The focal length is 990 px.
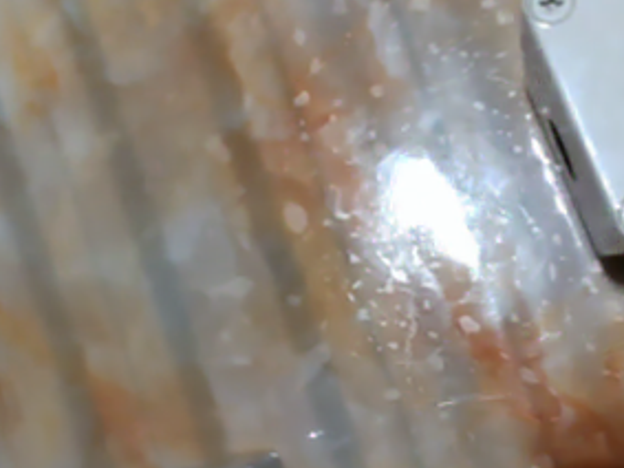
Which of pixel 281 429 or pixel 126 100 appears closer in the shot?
pixel 281 429

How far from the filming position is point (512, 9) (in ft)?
1.158

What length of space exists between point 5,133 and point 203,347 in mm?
115

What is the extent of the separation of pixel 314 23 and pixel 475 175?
8.1cm

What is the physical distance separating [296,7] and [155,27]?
5.4 cm

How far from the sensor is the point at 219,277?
1.196 feet

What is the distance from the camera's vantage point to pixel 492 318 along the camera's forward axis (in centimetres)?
34.4

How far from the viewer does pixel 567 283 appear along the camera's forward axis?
34.0cm

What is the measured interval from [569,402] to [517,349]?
0.082 feet

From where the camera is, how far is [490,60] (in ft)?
1.157

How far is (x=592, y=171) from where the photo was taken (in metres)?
0.264

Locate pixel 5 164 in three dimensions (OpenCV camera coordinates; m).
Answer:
(-0.118, -0.027, 0.386)

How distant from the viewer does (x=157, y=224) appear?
371mm

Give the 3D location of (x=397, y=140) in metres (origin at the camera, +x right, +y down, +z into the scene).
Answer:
(0.031, -0.033, 0.357)

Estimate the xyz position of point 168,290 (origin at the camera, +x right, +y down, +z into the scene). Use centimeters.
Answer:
(-5.3, 2.1, 36.8)

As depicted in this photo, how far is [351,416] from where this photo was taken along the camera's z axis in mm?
350

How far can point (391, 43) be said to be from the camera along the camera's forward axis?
1.183 ft

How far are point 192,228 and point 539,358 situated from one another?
13.3 centimetres

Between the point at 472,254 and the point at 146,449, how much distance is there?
138 millimetres

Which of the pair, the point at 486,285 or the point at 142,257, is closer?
the point at 486,285
